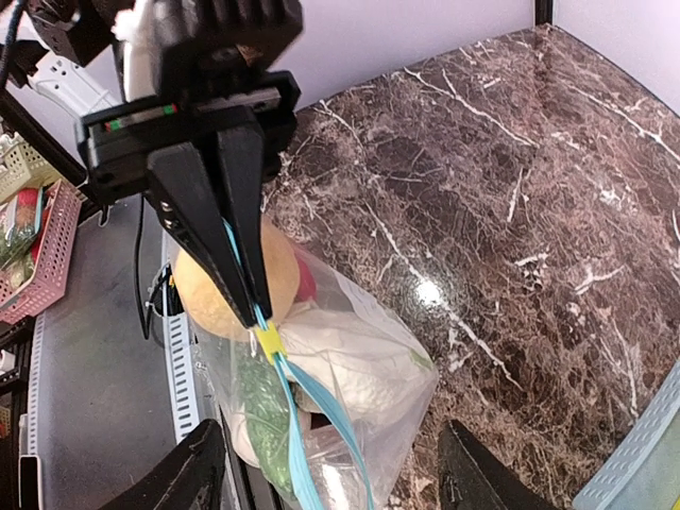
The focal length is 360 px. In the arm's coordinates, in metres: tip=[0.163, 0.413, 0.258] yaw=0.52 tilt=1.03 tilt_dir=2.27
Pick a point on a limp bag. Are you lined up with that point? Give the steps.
Limp bag: at (341, 337)
Spot straight below the gripper: (381, 446)
Gap right in the image ~ -0.021 m
Gap up in the image ~ 0.063 m
Image right, in the arm's axes = (cos(yaw), sin(yaw)) = (cos(0.52), sin(0.52)) = (0.868, 0.497)
Image up, in the arm's axes = (-sin(yaw), cos(yaw)) = (-0.497, 0.868)
Move = gap right * image right + gap up * image up = -0.021 * (0.868, 0.497) + 0.063 * (-0.497, 0.868) = (-0.050, 0.044) m
New position = tip + move = (0.163, 0.413) + (-0.050, 0.044) = (0.113, 0.457) m
Distance to move = sqrt((-0.050)**2 + 0.044**2) = 0.067 m
Lined up (within 0.02 m)? 0.067 >= 0.02, so no
